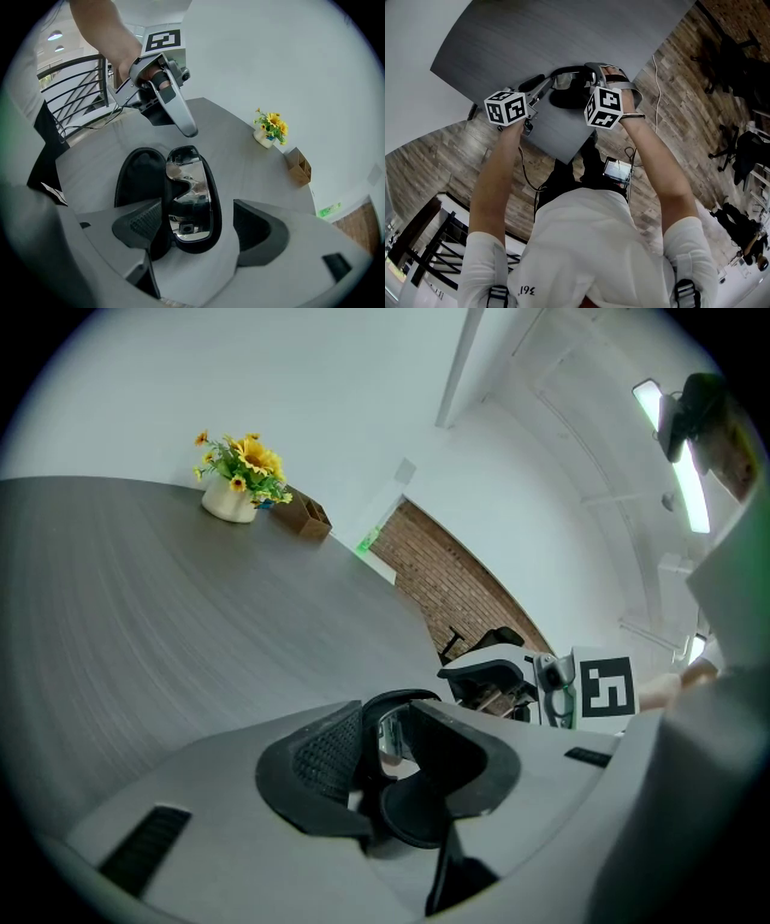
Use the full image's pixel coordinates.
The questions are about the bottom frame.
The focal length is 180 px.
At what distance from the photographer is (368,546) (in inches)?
42.50

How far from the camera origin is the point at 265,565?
0.926 feet

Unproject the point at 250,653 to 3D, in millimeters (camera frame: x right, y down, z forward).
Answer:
(-125, 38, 148)

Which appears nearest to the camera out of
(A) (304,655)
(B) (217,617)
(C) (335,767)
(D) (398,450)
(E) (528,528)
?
(C) (335,767)

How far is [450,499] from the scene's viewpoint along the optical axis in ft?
5.04

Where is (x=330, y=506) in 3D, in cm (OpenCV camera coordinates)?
(-33.1, -69.5, 104.4)

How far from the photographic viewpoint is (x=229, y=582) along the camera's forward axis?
191mm

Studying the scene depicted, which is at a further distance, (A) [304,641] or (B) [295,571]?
(B) [295,571]

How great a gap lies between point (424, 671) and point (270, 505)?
1.579 ft

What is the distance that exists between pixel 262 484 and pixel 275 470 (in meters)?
0.08

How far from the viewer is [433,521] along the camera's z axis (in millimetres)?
1775

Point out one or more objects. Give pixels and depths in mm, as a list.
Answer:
- brown wooden box (301, 515): 539 mm

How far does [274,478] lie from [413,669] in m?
0.49

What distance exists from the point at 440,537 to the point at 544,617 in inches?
63.88

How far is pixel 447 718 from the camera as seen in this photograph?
0.08m

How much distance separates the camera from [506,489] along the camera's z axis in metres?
1.43

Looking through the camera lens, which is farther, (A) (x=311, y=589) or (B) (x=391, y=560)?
(B) (x=391, y=560)

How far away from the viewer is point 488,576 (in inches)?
74.48
